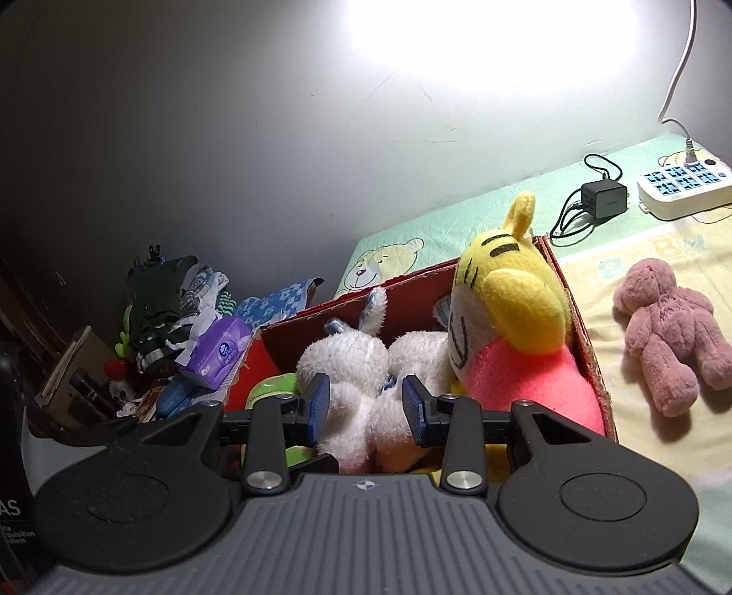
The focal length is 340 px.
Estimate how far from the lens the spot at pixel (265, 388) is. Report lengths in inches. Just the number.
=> 11.4
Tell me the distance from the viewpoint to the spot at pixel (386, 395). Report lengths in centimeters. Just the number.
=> 23.4
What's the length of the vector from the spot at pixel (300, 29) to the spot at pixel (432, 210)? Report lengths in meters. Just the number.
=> 0.460
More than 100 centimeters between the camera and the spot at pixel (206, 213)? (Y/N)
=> N
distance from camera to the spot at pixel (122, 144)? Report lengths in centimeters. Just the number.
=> 68.9
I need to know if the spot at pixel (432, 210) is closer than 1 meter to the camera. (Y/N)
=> Y
